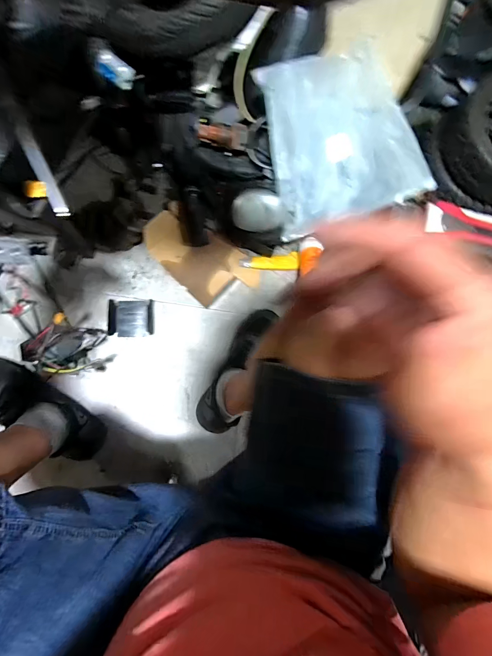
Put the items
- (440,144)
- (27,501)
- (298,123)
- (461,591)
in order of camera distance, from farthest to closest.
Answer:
1. (440,144)
2. (298,123)
3. (27,501)
4. (461,591)

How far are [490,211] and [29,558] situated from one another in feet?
3.094

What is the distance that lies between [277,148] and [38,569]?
0.715 meters

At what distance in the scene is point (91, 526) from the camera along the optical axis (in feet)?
1.201

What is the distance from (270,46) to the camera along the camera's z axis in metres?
0.665

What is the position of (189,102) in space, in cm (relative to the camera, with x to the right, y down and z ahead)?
(-13.3, -52.5, 77.7)

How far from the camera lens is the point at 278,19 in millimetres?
638

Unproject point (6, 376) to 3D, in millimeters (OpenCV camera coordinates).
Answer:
(-449, 91, 626)

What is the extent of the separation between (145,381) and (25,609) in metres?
0.465

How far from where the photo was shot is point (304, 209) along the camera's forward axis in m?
0.730

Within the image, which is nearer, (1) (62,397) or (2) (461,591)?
(2) (461,591)

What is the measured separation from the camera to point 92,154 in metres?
0.760

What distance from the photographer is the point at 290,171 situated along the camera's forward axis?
0.678 m

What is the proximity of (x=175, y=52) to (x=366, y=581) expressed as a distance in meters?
0.919

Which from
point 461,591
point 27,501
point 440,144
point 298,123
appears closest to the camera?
point 461,591

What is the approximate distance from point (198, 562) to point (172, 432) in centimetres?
41.7

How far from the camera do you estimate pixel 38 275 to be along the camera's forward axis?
696mm

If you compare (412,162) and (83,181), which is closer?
(412,162)

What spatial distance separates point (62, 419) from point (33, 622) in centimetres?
34.1

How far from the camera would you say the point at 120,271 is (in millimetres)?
729

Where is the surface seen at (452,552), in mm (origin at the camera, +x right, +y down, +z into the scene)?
(158, 172, 256)

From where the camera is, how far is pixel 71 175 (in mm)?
756

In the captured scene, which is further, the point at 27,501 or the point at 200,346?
the point at 200,346
